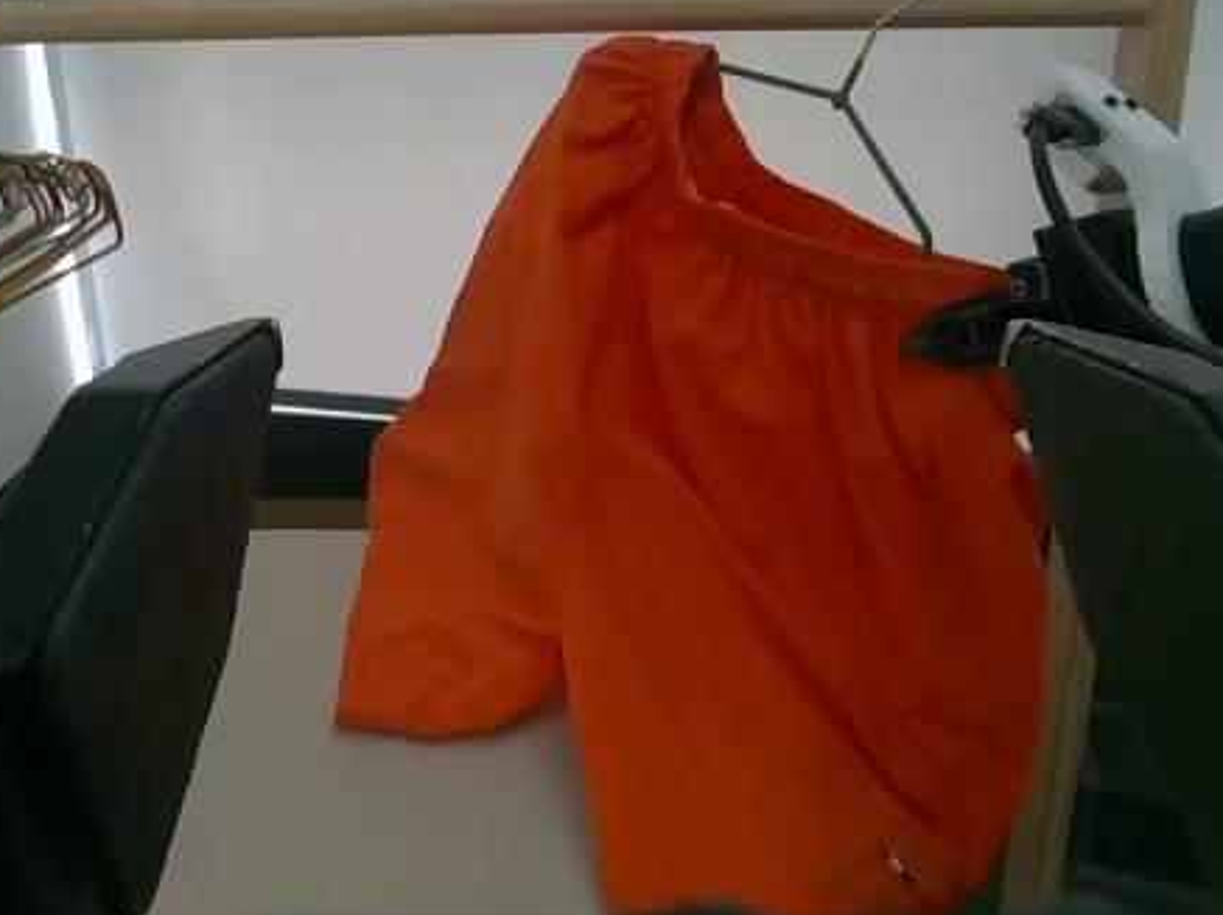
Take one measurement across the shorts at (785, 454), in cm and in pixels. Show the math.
Actual size ≈ 29.6 cm
Opposite edges: (592, 840), (894, 237)
Apparent size = √((894 - 592)² + (840 - 237)²) = 674 px
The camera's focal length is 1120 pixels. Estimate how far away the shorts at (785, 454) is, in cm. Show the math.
Depth = focal length × actual size / apparent size = 1120 × 29.6 / 674 = 49.2 cm
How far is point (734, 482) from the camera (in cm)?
53.8
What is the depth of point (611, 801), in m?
0.433
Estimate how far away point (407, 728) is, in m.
0.512
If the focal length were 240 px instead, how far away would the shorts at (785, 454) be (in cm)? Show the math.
Depth = focal length × actual size / apparent size = 240 × 29.6 / 674 = 10.5 cm
